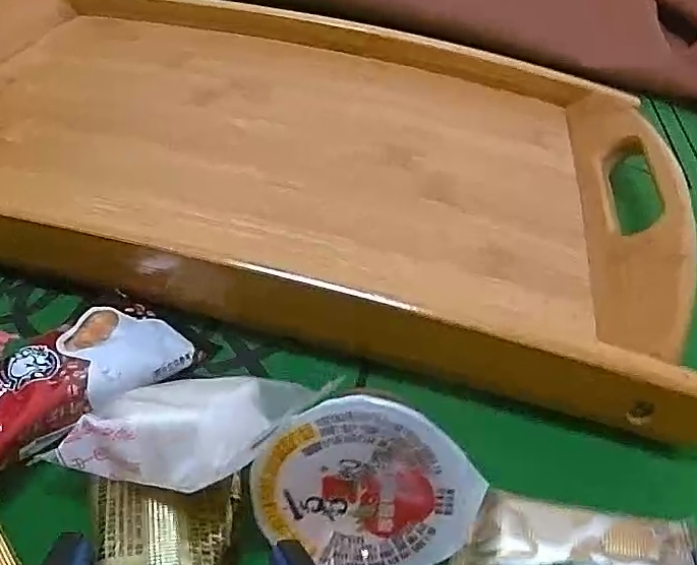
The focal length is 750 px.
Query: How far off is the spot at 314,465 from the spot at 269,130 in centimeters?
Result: 21.5 centimeters
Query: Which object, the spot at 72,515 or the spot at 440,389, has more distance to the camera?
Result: The spot at 440,389
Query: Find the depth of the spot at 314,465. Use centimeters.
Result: 14.4 centimeters
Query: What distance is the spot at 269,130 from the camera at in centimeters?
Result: 33.1 centimeters
